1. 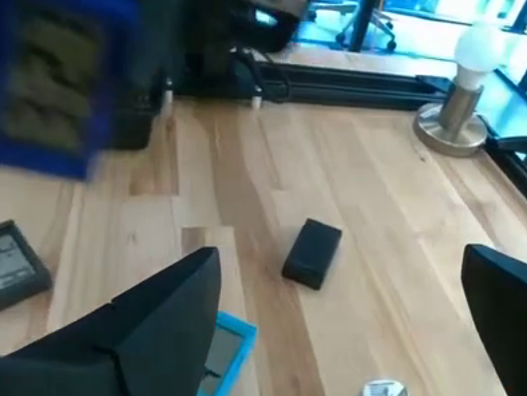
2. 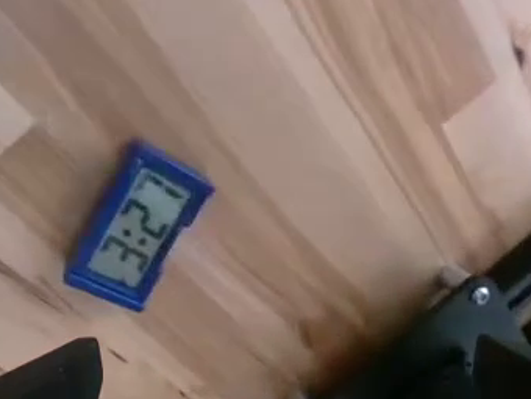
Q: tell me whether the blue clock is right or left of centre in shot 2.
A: left
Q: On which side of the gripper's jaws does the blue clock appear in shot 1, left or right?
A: left
